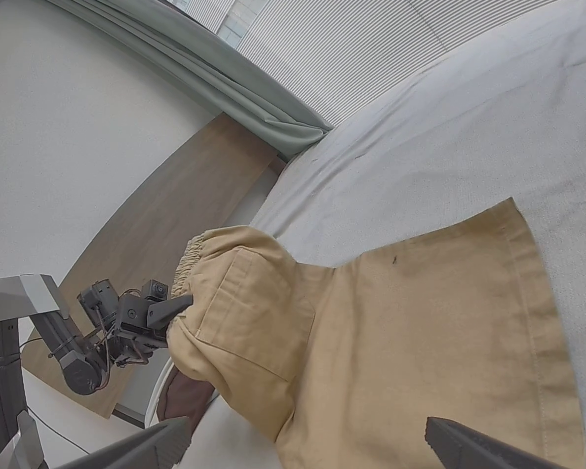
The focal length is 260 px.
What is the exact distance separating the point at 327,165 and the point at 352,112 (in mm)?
669

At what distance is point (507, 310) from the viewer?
0.14 metres

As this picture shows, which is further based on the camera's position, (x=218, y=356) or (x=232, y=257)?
(x=232, y=257)

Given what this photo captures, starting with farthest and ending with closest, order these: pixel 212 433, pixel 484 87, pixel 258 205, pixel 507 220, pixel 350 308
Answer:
pixel 258 205 → pixel 484 87 → pixel 212 433 → pixel 350 308 → pixel 507 220

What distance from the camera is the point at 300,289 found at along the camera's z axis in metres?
0.32

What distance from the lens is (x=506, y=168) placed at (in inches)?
9.10

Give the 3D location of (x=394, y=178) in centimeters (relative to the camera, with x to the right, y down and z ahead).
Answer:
(16.7, -9.8, 41.4)

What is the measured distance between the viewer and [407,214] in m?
0.32

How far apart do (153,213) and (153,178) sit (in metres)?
0.17

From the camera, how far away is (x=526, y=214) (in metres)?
0.18

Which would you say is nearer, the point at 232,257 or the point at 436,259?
the point at 436,259

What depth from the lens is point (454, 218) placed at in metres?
0.25

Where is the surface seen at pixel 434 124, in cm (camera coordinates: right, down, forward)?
(26.1, -22.0, 44.0)

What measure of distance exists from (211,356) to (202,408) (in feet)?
0.90

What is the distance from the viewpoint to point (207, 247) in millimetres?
305

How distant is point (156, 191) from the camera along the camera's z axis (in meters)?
1.04

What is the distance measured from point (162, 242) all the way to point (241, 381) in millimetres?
907

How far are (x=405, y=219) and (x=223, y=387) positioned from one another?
288 millimetres

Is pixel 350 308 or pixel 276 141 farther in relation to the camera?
pixel 276 141

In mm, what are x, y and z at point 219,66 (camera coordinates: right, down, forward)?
(-352, -825, 1155)

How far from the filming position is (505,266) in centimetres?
15.8

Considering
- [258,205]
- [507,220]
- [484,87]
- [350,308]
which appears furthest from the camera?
[258,205]

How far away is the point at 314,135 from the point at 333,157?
53.9cm
